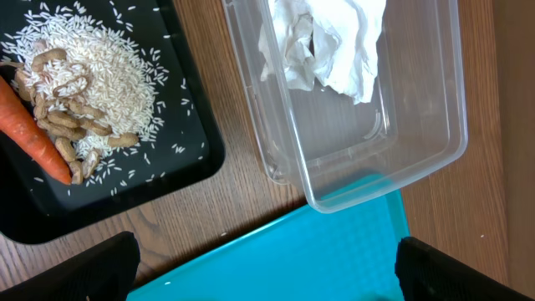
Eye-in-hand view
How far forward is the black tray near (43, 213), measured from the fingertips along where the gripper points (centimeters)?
12.6
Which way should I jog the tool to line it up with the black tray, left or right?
left
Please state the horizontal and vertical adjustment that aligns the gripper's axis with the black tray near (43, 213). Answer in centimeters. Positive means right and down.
[-20.7, 8.9]
